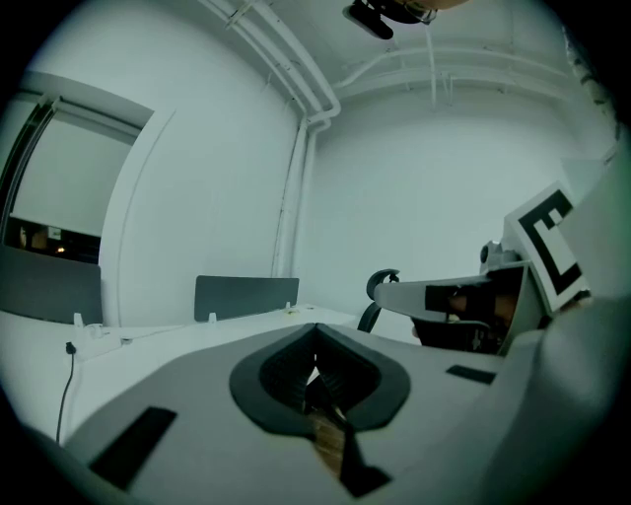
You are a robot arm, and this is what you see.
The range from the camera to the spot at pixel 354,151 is 4.6 feet.
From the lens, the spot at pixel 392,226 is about 3.8 feet away.
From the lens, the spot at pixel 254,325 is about 2.4 feet away.
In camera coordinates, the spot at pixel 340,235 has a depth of 4.4 feet.
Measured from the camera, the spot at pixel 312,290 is 4.6 feet away.
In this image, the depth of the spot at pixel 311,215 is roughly 5.0 feet.
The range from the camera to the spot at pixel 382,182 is 4.0 feet.
